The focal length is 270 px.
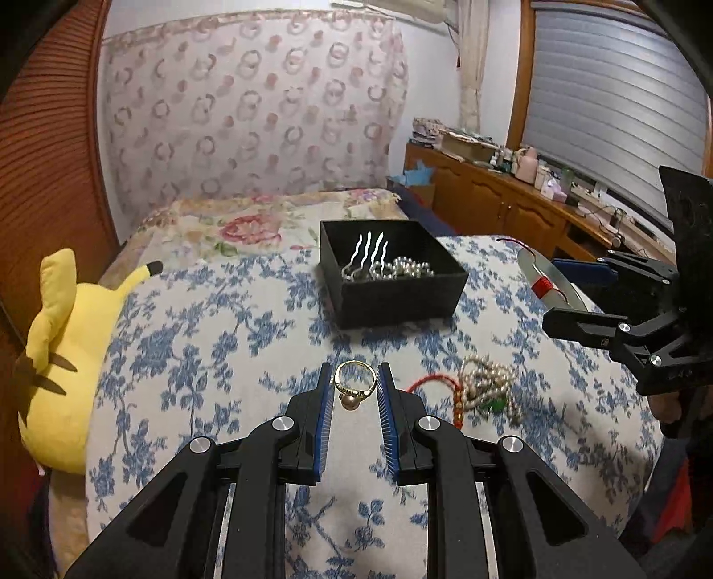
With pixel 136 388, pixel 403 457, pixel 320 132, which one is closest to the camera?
pixel 403 457

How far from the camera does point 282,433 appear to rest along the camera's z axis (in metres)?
0.074

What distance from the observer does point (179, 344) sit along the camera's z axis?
0.727 ft

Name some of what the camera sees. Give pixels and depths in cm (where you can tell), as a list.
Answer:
- pearl necklace (488,388)
- gold pearl ring (354,385)
- wooden sideboard (504,201): 134.9 cm
- red cord bracelet (435,381)
- black box (392,285): 23.5 cm
- yellow plush toy (67,356)

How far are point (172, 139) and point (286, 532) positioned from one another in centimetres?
214.2

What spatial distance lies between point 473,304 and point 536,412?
151 millimetres

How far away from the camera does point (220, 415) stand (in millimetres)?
177

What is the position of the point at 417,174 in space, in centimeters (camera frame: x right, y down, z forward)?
(44.4, -92.9, 179.3)

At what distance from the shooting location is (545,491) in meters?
0.046

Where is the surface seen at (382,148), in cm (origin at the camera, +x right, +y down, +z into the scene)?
(21.2, -124.5, 196.3)

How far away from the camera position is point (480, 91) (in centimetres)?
154.1

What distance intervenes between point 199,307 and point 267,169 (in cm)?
188.3

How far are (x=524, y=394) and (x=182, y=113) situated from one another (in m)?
2.178

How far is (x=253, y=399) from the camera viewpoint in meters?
0.193

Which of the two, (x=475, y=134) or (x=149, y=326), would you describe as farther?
(x=475, y=134)

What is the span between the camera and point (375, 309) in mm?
250

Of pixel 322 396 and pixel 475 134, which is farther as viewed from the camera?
pixel 475 134

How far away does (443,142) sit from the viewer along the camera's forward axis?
5.533 ft
